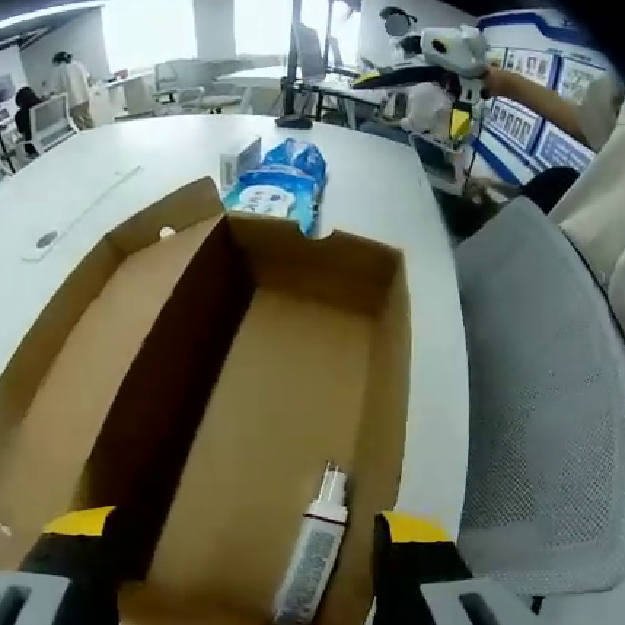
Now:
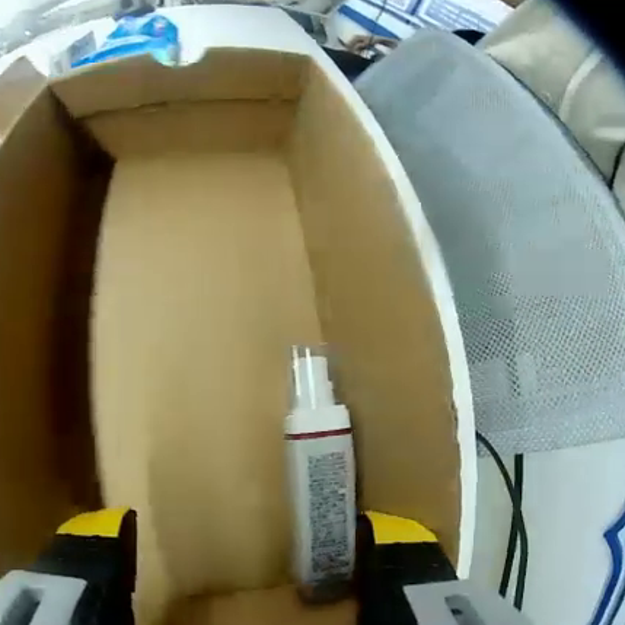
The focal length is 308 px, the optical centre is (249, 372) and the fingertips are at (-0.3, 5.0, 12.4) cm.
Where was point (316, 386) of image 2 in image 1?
[334, 491]
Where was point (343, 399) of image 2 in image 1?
[347, 504]
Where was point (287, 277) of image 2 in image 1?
[344, 412]
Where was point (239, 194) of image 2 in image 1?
[333, 342]
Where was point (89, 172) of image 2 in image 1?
[237, 285]
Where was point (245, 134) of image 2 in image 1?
[349, 296]
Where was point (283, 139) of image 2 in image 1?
[373, 308]
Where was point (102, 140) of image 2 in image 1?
[252, 267]
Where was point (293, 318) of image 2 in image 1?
[338, 442]
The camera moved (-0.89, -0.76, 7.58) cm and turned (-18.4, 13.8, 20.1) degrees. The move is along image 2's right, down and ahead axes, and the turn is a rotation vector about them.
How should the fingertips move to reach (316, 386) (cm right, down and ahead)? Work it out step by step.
Same point in image 1: (334, 491)
Lens distortion: too large to triangulate
Depth by eye ≈ 13.3 cm
Right of the camera = (x − centre x) × depth / focal length = (316 − 249) × 13.3 / 308 = 2.9 cm
Down from the camera = (y − centre y) × depth / focal length = (386 − 372) × 13.3 / 308 = 0.6 cm
From the fingertips = (right, down, depth) − fingertips = (2.9, 0.6, 13.3) − (-0.3, 5.0, 12.4) = (3.2, -4.4, 0.9) cm
Between the fingers? no
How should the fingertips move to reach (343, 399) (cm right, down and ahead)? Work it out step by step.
Same point in image 1: (347, 504)
Lens distortion: too large to triangulate
Depth by eye ≈ 14.3 cm
Right of the camera = (x − centre x) × depth / focal length = (343 − 249) × 14.3 / 308 = 4.4 cm
Down from the camera = (y − centre y) × depth / focal length = (399 − 372) × 14.3 / 308 = 1.3 cm
From the fingertips = (right, down, depth) − fingertips = (4.4, 1.3, 14.3) − (-0.3, 5.0, 12.4) = (4.7, -3.7, 1.9) cm
Between the fingers? no
